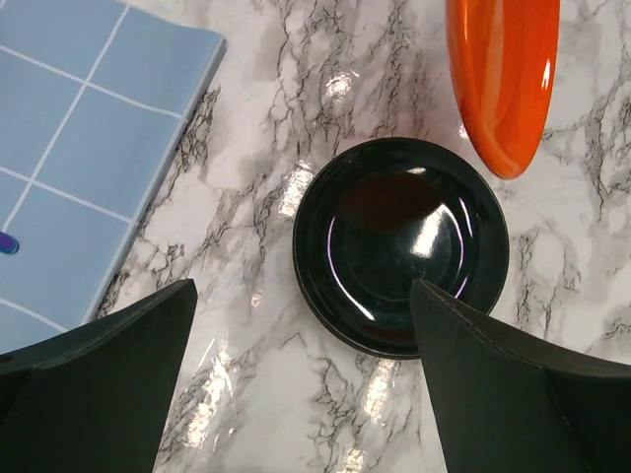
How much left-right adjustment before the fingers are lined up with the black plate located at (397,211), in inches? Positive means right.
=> 2.5
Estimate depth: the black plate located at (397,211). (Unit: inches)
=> 11.0
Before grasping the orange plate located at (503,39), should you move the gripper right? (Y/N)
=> Y
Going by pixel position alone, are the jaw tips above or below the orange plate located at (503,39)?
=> below
